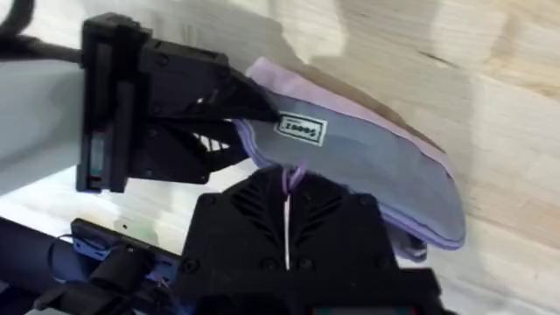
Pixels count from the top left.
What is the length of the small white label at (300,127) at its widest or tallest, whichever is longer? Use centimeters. I make the small white label at (300,127) about 3.5 centimetres.
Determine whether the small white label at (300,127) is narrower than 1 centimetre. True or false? false
